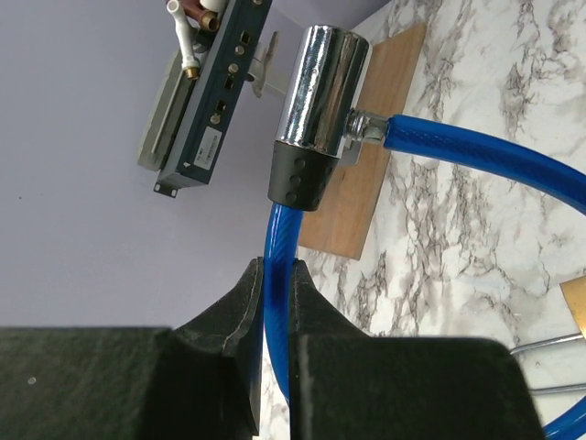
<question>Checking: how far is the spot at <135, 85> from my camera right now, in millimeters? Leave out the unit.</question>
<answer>686</answer>
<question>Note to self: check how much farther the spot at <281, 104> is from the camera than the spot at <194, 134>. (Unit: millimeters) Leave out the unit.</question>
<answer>419</answer>
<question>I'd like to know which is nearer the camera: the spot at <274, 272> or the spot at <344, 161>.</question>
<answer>spot at <274, 272></answer>
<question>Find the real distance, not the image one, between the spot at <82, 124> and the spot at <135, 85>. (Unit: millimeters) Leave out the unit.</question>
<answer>124</answer>
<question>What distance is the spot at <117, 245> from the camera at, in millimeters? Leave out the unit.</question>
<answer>666</answer>
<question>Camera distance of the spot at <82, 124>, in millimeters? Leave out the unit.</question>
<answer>639</answer>
